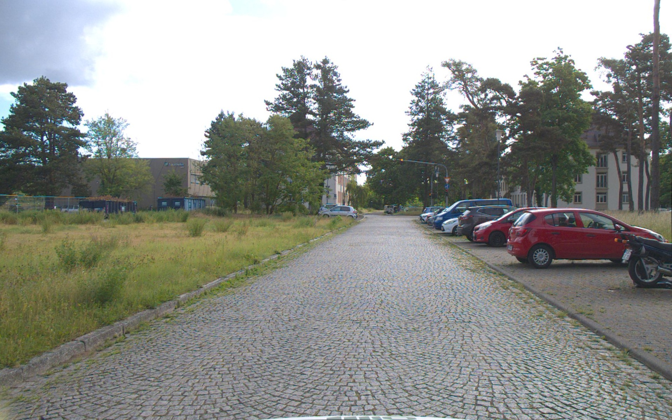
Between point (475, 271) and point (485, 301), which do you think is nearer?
point (485, 301)

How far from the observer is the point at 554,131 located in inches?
2172

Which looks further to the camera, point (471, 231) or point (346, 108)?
point (346, 108)

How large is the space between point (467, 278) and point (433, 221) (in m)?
30.3

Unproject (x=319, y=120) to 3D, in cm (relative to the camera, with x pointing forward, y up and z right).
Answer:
(7809, 1132, -305)

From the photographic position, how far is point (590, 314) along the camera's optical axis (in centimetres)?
818

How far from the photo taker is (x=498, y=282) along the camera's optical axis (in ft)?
38.5

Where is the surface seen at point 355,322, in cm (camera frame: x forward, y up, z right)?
(737, -144, 18)

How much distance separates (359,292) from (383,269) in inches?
139

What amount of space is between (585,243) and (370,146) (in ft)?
207

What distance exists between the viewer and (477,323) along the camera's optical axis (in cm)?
728

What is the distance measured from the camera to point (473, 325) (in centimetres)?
714

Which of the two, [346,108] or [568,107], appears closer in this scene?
[568,107]

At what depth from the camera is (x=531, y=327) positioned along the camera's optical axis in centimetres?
721

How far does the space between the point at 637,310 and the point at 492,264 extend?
693 cm

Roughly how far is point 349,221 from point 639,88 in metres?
31.2

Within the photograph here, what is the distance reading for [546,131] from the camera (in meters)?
56.0

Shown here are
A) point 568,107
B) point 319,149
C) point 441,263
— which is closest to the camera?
point 441,263

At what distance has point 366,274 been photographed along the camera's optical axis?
12.3m

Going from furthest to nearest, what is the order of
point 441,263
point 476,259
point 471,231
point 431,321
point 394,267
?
point 471,231 > point 476,259 > point 441,263 > point 394,267 > point 431,321

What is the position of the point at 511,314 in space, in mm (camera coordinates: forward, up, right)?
(7933, -1442, 2389)

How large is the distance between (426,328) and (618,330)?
8.05 feet

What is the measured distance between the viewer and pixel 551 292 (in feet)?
33.7
